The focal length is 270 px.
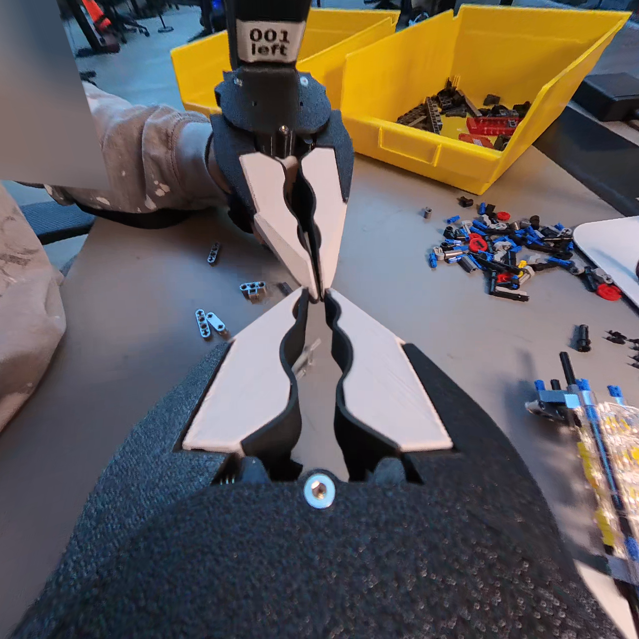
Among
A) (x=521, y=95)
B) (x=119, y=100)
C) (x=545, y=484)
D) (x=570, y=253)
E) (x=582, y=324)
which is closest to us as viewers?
(x=545, y=484)

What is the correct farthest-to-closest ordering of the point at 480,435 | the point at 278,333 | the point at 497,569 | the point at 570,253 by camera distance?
the point at 570,253 > the point at 278,333 > the point at 480,435 > the point at 497,569

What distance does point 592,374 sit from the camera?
0.188 metres

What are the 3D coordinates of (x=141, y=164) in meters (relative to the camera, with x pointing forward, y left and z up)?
(0.275, 0.182, 0.159)

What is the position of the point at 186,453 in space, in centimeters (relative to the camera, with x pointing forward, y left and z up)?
(6.2, 3.1, -3.1)

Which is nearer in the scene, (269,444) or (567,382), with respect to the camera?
(269,444)

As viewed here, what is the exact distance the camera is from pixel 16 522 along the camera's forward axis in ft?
0.527

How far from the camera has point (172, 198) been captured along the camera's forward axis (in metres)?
0.293

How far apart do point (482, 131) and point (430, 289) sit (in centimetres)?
30.4

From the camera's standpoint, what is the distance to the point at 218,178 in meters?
0.248

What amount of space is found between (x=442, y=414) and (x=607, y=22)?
0.567 meters

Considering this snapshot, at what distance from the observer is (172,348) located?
222 millimetres

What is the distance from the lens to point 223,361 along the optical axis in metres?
0.088

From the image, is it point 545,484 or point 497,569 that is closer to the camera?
point 497,569

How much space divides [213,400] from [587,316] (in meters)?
0.281

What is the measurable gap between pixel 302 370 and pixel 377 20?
0.565 meters

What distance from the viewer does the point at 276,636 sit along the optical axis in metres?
0.036

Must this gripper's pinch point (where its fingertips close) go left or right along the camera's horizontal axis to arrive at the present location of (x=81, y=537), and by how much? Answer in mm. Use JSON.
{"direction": "left", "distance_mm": 43}

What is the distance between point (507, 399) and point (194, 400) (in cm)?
19.8

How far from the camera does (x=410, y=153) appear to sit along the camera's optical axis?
1.032 ft

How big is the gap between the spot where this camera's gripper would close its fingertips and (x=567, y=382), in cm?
16.7

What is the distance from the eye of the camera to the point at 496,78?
1.391 feet

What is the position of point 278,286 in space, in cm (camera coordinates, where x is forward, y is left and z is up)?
(25.3, 3.9, 3.1)

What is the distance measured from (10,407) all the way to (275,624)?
26.7 centimetres

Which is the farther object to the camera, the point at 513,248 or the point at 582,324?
the point at 513,248

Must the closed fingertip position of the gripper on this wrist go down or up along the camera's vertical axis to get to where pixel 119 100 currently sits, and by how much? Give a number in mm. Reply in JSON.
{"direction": "up", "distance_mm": 215}

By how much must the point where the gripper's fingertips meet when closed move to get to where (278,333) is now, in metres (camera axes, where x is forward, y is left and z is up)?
(-0.052, 0.015, -0.020)
